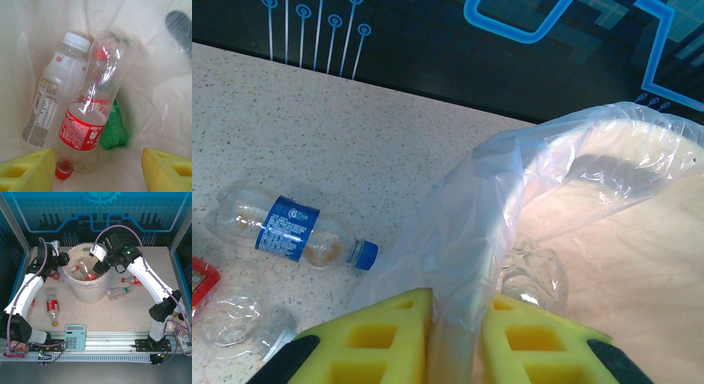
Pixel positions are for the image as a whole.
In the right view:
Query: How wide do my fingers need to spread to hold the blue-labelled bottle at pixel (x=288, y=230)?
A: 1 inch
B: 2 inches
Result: B
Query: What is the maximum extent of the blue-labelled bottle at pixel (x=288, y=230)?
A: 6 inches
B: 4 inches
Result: A
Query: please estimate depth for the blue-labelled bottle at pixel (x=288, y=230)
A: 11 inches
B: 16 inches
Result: A
